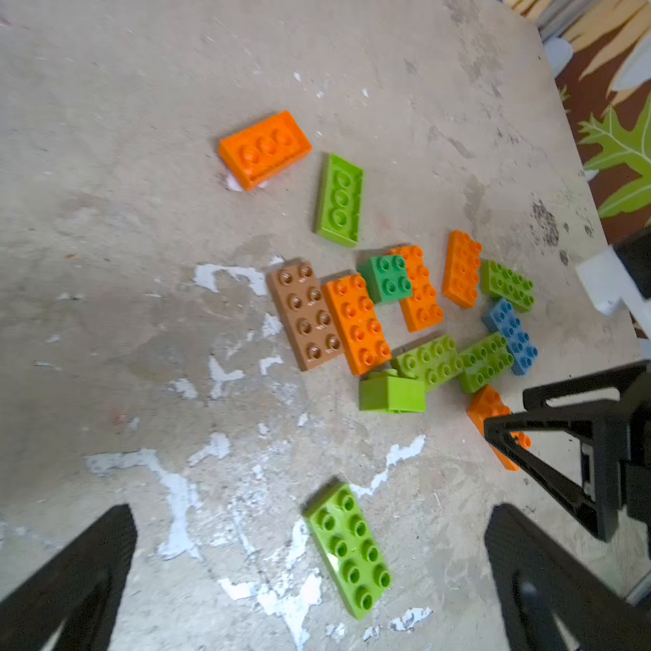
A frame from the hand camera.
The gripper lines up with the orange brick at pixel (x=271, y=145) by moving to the left.
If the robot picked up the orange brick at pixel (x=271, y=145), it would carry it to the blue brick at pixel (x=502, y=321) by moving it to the right in the frame.
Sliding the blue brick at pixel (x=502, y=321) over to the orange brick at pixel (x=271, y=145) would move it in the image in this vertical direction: up.
